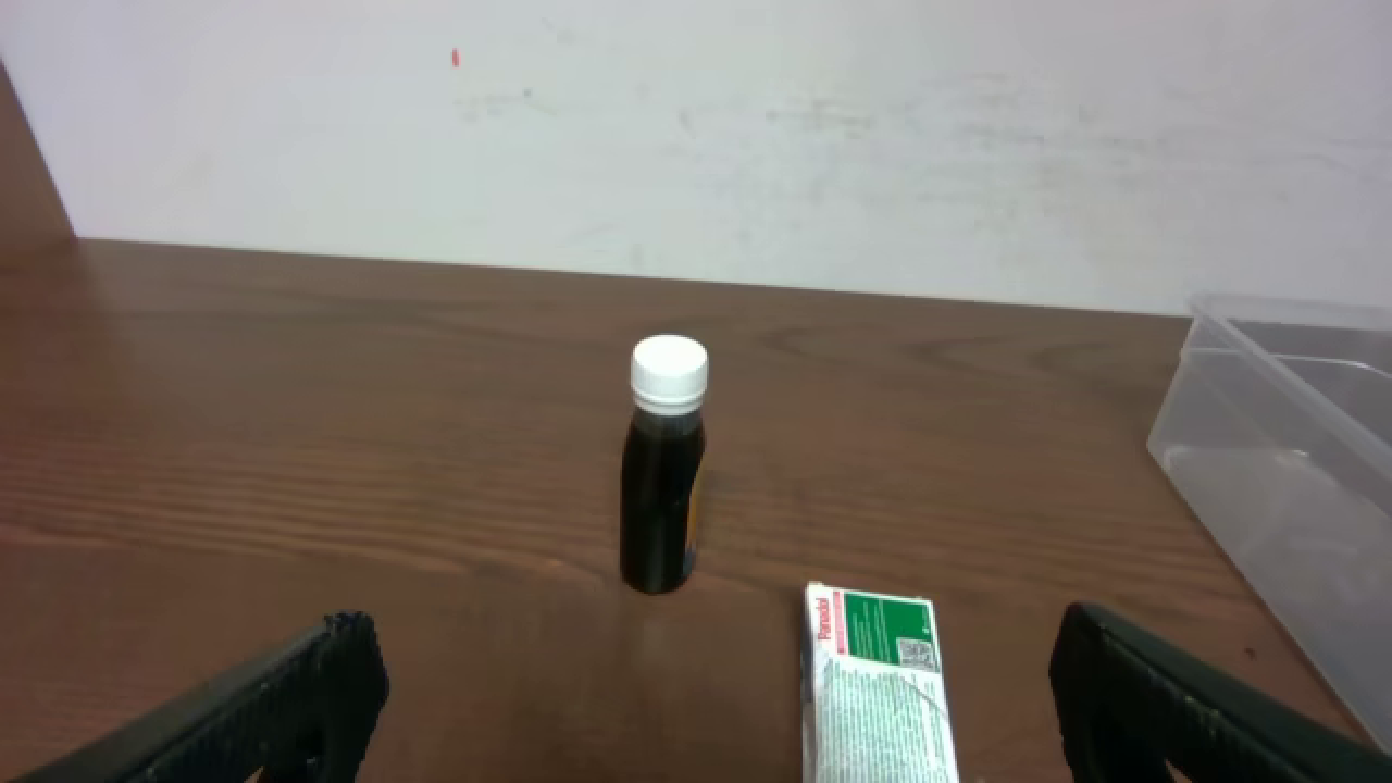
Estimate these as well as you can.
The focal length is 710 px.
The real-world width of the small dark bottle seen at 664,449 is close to 3 cm.
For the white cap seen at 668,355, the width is 3 cm.
